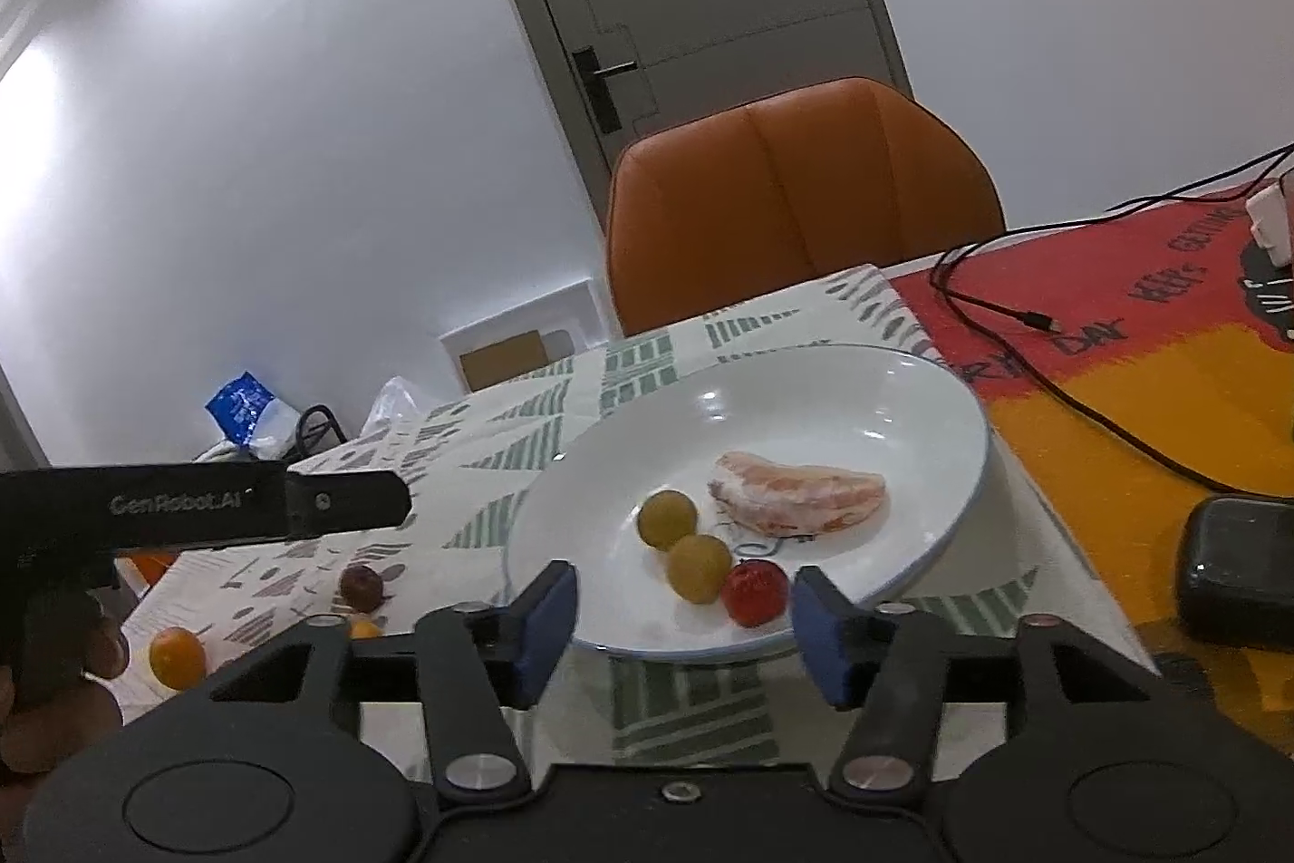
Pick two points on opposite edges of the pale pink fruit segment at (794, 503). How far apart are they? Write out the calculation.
True span ≈ 3.0 cm
Opposite edges: (789, 536), (801, 466)
Span in pixels = √((801 - 789)² + (536 - 466)²) = 71 px
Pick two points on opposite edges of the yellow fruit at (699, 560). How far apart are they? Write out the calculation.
True span ≈ 2.6 cm
Opposite edges: (683, 598), (710, 536)
Span in pixels = √((710 - 683)² + (598 - 536)²) = 68 px
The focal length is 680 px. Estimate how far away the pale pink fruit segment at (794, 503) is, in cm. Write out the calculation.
Depth = focal length · true span / span in pixels = 680 · 3.0 / 71 = 28.7 cm
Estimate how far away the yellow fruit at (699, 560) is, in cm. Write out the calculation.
Depth = focal length · true span / span in pixels = 680 · 2.6 / 68 = 26.0 cm
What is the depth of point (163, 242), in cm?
165.9
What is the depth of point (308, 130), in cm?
156.3
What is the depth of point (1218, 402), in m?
0.251
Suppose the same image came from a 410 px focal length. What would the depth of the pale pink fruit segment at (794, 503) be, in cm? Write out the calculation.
Depth = focal length · true span / span in pixels = 410 · 3.0 / 71 = 17.3 cm
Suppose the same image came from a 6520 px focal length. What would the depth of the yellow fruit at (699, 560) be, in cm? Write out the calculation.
Depth = focal length · true span / span in pixels = 6520 · 2.6 / 68 = 249.3 cm
